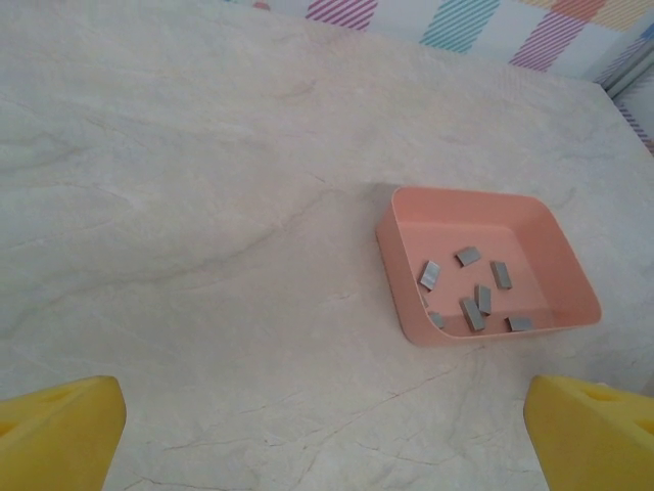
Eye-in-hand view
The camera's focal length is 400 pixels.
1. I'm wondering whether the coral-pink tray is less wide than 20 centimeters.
Yep
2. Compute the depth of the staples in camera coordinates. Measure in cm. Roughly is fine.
34
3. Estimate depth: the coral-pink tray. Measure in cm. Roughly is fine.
40
